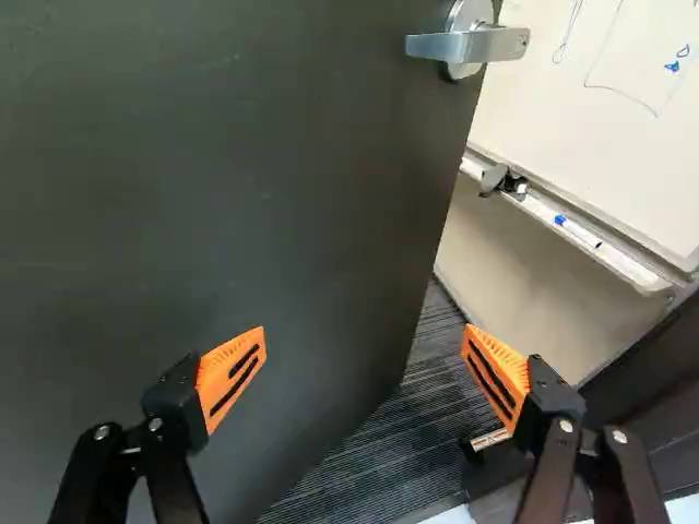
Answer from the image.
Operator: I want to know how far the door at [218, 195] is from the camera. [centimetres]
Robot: Approximately 22.5 cm
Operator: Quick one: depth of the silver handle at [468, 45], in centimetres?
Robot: Approximately 22.8 cm
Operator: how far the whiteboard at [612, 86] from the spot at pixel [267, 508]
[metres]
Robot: Approximately 1.330 m
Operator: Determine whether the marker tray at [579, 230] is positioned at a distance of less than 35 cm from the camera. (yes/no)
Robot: No
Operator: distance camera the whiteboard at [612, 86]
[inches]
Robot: Approximately 20.1 in
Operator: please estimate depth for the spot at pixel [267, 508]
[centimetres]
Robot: Approximately 72.5 cm
